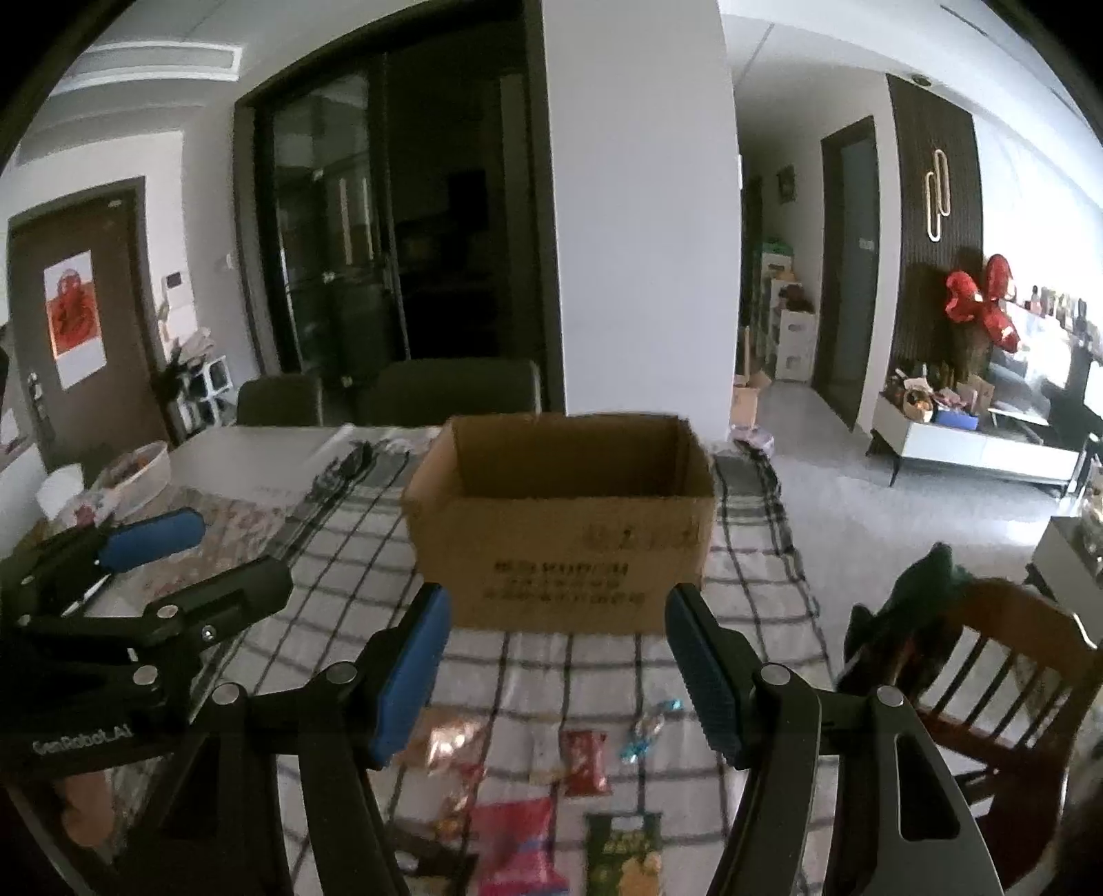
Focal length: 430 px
Query: Tell me the width of the open brown cardboard box near (559, 531) in the real world. Report lengths in centimeters. Leave out the unit.
Result: 22.2
Query: What's the range from the camera to the open brown cardboard box near (559, 531)? Report lengths in centimeters. Leave out the unit.
Result: 29.4
Query: What distance separates the small red packet near (584, 759) from the blue-wrapped sweet near (645, 731)? Report lengths in centimeters. Leave out the unit.
Result: 5.4
Query: Find the real distance, not the image one, between the open brown cardboard box near (559, 531) and the gold packet near (449, 741). Report lengths in centimeters. Leave out the unit.
Result: 17.1
Query: Estimate the distance between the camera and the gold packet near (449, 741). Report lengths in centimeters. Leave out the unit.
Result: 24.5
